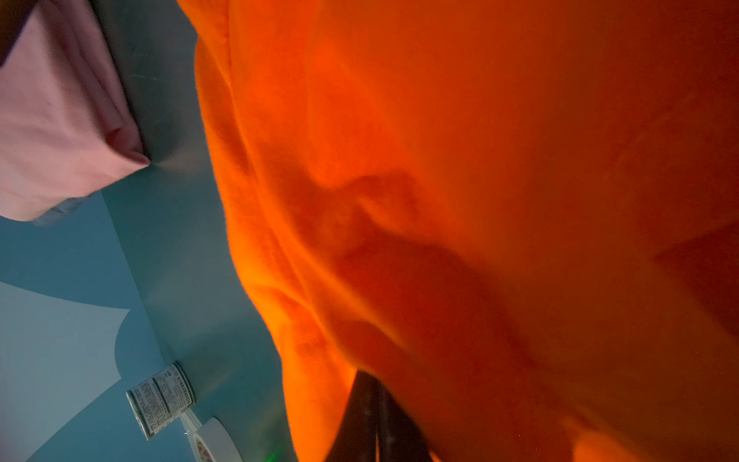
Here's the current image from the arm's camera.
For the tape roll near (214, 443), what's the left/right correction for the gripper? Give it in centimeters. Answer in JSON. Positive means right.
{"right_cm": -19.8}
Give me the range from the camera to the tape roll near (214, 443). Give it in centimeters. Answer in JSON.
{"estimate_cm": 33.3}
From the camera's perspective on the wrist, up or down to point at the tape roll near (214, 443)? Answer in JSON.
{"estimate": "down"}
